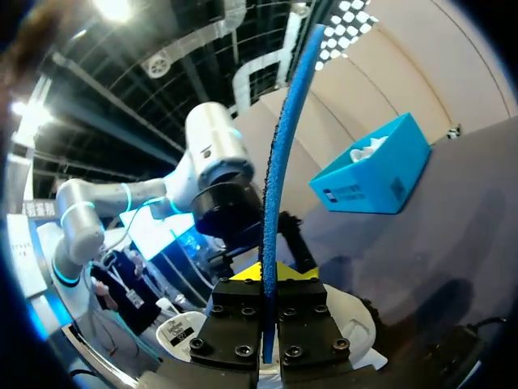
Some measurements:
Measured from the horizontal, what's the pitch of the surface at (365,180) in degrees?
89
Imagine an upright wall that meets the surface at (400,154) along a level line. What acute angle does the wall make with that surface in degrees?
0
